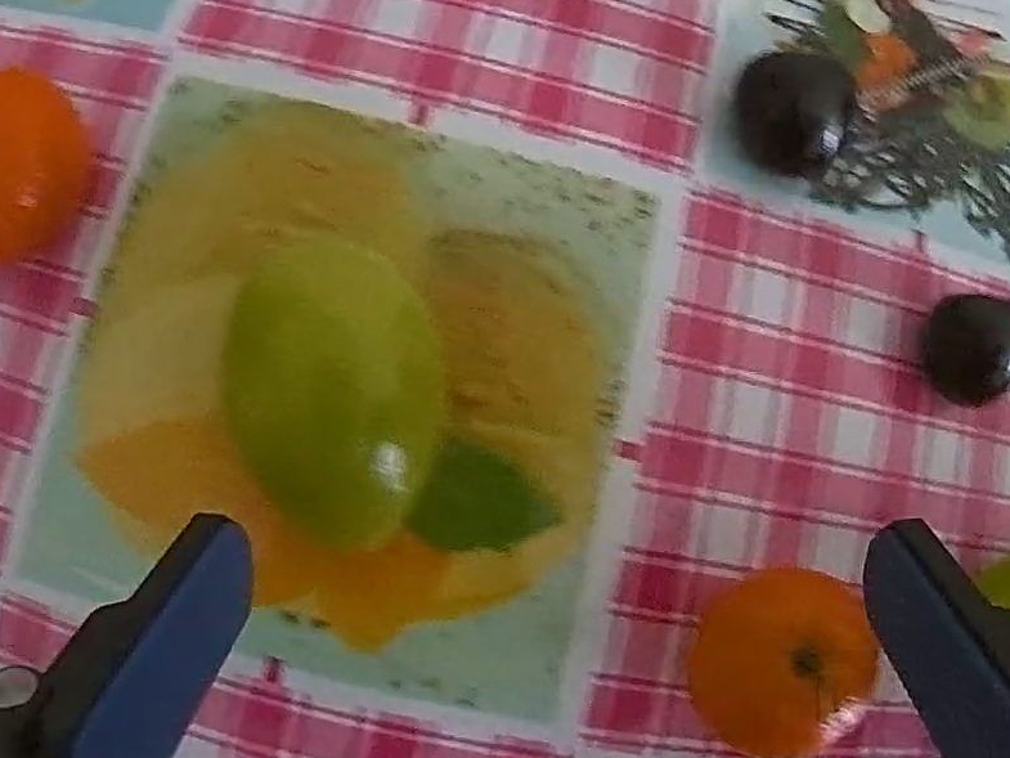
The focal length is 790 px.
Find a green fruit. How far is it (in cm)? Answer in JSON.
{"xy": [336, 385], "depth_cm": 12.1}
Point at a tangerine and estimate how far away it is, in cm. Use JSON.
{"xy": [0, 158], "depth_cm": 12.2}
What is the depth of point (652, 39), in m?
0.185
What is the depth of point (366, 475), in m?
0.124
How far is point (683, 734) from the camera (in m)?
0.144
